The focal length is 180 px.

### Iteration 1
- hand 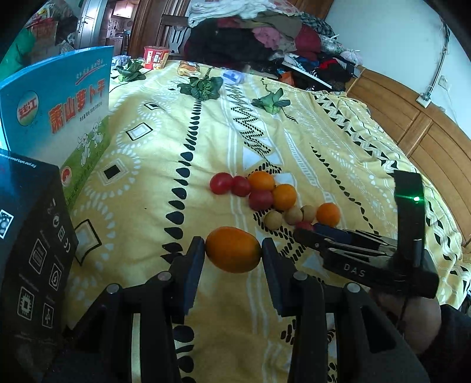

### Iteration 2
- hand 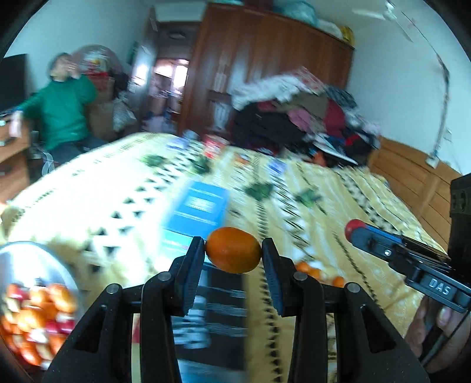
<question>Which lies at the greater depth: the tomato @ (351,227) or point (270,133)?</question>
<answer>Point (270,133)</answer>
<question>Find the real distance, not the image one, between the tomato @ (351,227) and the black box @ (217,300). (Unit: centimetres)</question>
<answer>About 17.3 centimeters</answer>
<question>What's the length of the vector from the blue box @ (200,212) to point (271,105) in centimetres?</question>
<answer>About 142.6 centimeters</answer>
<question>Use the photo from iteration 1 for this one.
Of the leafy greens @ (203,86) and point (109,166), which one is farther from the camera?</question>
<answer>The leafy greens @ (203,86)</answer>
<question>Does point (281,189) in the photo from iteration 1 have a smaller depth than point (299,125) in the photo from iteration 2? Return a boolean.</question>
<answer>True</answer>
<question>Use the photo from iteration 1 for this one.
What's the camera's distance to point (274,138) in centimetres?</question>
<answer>About 38.5 centimeters</answer>
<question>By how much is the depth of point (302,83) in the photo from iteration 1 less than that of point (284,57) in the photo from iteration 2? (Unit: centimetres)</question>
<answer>45.5 centimeters</answer>
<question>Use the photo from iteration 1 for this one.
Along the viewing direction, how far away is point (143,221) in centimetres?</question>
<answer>About 15.2 centimeters</answer>
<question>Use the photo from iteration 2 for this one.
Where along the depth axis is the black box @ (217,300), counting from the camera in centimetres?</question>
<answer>About 19.7 centimeters</answer>
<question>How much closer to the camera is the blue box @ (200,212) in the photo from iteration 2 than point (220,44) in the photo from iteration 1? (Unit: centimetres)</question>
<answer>66.2 centimeters</answer>
